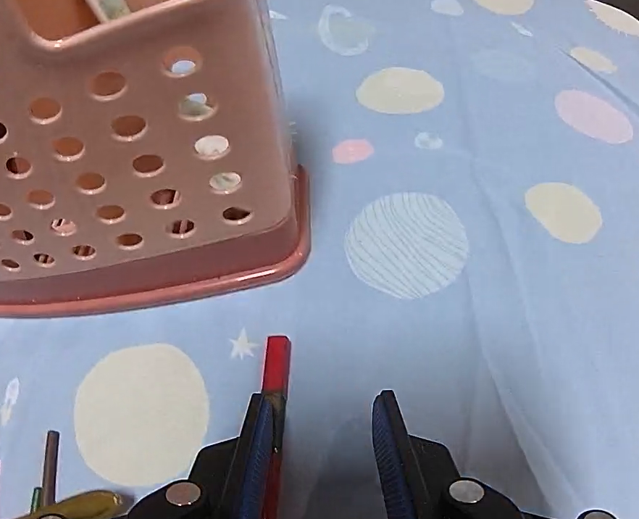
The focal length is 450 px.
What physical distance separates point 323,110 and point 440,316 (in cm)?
12.9

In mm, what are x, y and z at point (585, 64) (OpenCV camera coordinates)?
(172, -131, 236)

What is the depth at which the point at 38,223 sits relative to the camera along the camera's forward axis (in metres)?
0.13

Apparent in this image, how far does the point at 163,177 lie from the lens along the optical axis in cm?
12.2

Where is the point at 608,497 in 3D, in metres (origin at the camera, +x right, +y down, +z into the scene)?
(0.088, 0.069, 0.100)

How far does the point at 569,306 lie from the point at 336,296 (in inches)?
3.30

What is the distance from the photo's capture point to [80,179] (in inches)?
4.59

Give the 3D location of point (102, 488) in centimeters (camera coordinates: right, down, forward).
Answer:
(-7.2, 7.4, 12.1)

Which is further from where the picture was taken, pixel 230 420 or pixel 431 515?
pixel 230 420

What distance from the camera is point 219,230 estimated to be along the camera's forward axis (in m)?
0.14

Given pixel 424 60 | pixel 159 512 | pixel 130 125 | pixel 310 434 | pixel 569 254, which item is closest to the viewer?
pixel 159 512

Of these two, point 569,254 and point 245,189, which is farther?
point 569,254

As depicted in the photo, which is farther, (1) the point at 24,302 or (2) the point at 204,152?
(1) the point at 24,302

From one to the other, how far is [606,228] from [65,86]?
19.4cm

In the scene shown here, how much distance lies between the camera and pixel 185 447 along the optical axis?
129 mm

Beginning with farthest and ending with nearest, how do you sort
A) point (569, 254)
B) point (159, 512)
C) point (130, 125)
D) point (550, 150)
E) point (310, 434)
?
1. point (550, 150)
2. point (569, 254)
3. point (310, 434)
4. point (130, 125)
5. point (159, 512)

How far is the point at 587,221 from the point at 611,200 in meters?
0.02

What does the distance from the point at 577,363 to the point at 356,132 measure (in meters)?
0.14

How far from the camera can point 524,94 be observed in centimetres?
21.7

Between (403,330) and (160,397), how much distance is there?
8.5 cm

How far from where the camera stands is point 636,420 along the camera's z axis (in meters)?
0.11

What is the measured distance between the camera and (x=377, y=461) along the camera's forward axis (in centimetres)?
11.0

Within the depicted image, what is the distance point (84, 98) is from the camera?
95 mm
